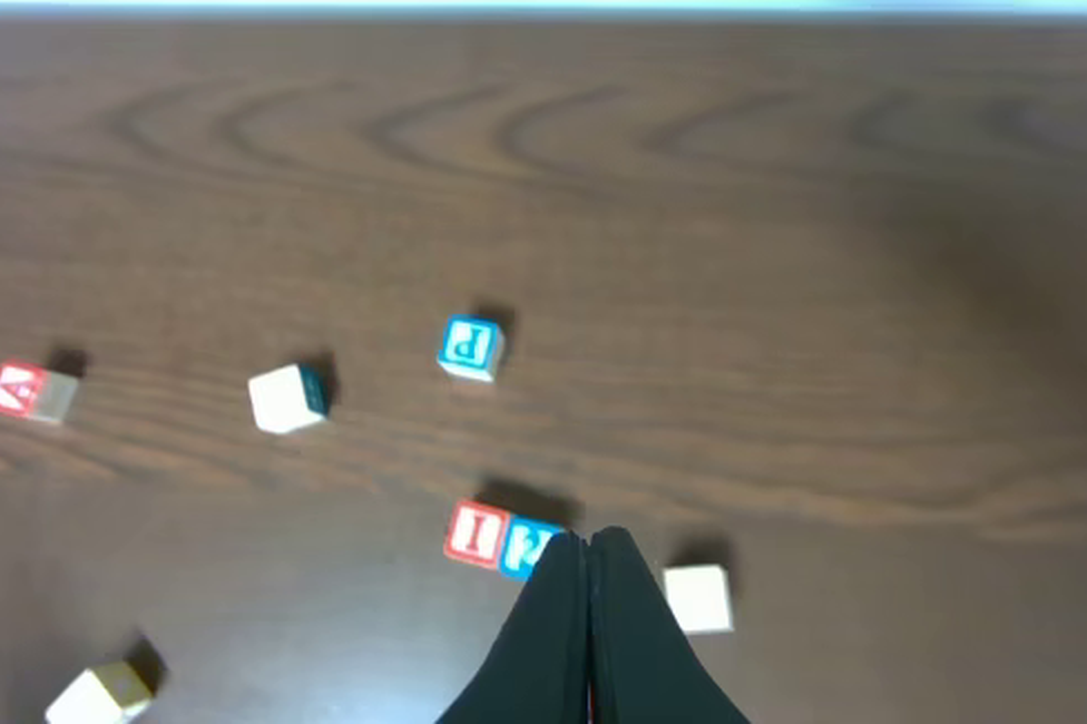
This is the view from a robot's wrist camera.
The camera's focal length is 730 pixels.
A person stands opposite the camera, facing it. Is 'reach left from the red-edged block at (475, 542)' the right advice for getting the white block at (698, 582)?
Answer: yes
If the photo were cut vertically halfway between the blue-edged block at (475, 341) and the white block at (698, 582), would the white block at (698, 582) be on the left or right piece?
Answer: right
